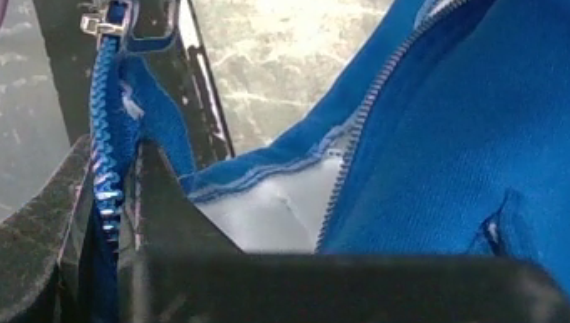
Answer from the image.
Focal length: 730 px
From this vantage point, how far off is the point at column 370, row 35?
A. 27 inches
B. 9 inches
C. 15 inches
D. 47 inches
C. 15 inches

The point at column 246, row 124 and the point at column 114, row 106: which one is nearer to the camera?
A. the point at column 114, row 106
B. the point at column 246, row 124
A. the point at column 114, row 106

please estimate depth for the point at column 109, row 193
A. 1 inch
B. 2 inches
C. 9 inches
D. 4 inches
D. 4 inches

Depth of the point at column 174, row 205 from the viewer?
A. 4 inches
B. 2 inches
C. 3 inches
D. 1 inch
A. 4 inches

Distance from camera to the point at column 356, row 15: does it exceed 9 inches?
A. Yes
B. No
A. Yes

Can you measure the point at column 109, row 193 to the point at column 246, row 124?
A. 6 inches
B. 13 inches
B. 13 inches

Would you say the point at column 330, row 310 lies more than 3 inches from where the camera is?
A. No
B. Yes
A. No

